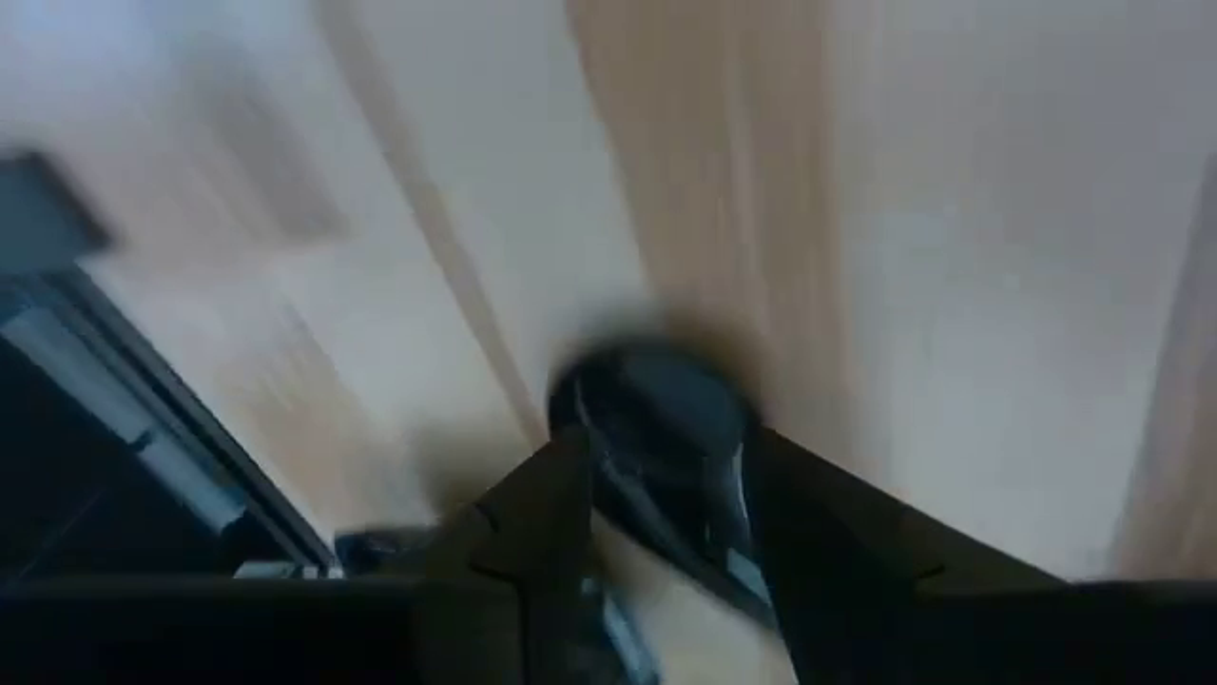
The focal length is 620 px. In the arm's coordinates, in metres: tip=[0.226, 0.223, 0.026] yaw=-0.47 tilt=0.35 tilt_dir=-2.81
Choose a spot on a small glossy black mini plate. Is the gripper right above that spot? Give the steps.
Small glossy black mini plate: at (655, 453)
Where the gripper would land: (683, 383)
Offset right in the image: about -0.004 m
Offset up in the image: about -0.016 m
Image right, in the arm's axes = (cos(yaw), sin(yaw)) = (cos(-0.47), sin(-0.47)) = (0.892, -0.453)
Image up, in the arm's axes = (-sin(yaw), cos(yaw)) = (0.453, 0.892)
Move = offset right * image right + offset up * image up = -0.004 * (0.892, -0.453) + (-0.016) * (0.453, 0.892) = (-0.011, -0.012) m
Goal = tip + move = (0.226, 0.223) + (-0.011, -0.012) = (0.215, 0.211) m
Length of the move = sqrt((-0.011)^2 + (-0.012)^2) = 0.016 m
Lined up (within 0.02 m)? 0.016 < 0.02, so yes
